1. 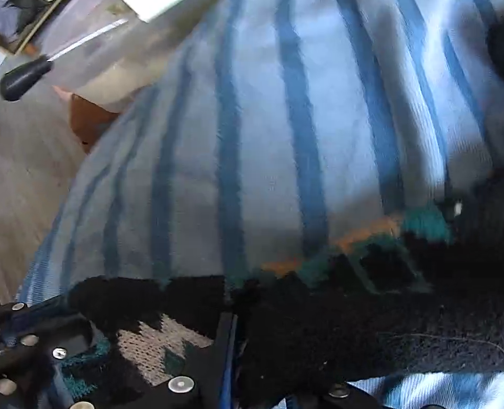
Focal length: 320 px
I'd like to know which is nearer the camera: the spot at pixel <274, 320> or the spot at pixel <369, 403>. the spot at pixel <369, 403>
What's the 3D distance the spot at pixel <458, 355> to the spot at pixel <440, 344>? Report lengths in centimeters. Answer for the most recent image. 1.0 centimeters
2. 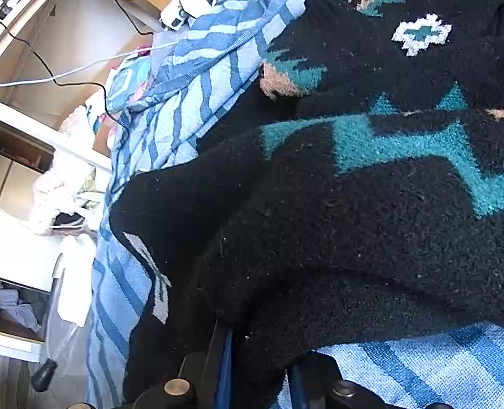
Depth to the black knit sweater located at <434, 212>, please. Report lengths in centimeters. 8.1 centimeters
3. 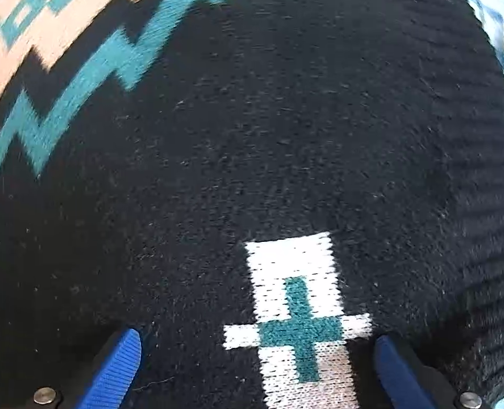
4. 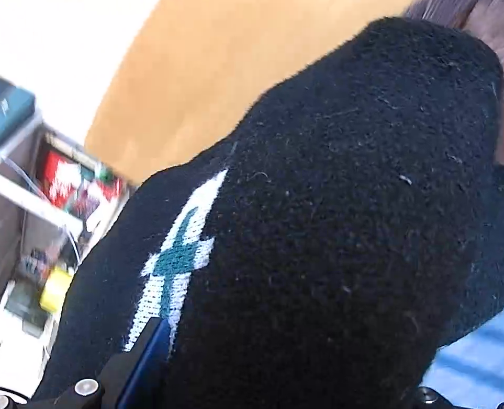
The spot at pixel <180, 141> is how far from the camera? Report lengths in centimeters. 63.0 centimeters
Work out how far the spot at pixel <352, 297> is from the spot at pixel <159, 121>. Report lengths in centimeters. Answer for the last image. 58.9 centimeters
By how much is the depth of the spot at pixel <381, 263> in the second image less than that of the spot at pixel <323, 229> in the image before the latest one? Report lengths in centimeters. 2.1 centimeters
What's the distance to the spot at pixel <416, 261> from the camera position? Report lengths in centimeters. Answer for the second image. 8.1 centimeters
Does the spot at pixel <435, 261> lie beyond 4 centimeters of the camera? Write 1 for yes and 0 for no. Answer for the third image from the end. 1
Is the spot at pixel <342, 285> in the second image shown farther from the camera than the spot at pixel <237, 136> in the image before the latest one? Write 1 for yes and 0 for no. 0
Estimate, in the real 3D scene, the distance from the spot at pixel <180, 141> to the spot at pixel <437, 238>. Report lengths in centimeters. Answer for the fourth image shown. 59.5 centimeters
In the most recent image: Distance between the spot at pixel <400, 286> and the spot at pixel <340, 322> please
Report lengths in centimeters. 2.0 centimeters
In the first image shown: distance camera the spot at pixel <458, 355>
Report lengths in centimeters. 8.3 centimeters
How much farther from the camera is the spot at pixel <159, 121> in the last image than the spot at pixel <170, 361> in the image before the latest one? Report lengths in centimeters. 50.3 centimeters
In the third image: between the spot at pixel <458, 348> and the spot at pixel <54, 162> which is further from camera the spot at pixel <54, 162>
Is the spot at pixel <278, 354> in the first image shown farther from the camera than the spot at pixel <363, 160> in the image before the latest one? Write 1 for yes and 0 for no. 0
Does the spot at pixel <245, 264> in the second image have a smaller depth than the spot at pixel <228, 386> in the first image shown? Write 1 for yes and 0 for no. 0
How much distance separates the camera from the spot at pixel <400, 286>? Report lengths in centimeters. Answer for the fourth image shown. 8.2 centimeters
